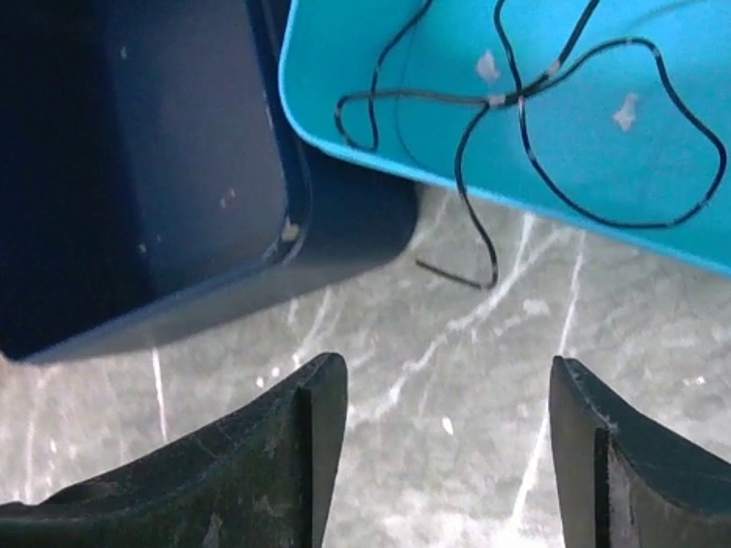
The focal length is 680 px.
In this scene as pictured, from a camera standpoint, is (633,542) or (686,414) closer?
(633,542)

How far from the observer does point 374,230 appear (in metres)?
0.223

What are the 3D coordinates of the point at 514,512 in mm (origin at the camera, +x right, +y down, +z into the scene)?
(49, 79, 218)

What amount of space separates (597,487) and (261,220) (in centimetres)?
21.8

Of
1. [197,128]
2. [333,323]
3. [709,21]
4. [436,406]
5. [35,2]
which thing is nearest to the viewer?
[709,21]

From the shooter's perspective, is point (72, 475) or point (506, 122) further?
point (72, 475)

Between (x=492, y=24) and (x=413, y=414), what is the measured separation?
0.444ft

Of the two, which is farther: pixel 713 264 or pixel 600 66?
pixel 600 66

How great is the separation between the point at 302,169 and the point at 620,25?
0.331 ft

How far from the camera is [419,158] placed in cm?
23.3

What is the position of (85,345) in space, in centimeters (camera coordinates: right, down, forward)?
(-10.4, 2.7, 27.3)

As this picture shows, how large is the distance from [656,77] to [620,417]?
12.2 centimetres

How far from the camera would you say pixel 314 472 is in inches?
4.69

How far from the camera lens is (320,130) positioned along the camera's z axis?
0.201 meters

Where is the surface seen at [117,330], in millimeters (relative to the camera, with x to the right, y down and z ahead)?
(-86, 20, 254)

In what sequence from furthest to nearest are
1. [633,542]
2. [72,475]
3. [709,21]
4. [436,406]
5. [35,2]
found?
1. [72,475]
2. [35,2]
3. [436,406]
4. [709,21]
5. [633,542]

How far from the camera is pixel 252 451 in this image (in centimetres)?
9.7

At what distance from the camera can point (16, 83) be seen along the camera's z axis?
1.122 ft

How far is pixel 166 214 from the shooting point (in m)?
0.324

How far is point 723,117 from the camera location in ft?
0.561

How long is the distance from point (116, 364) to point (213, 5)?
0.587 ft

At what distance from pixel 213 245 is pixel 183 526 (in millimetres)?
243

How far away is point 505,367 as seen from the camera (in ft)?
0.717
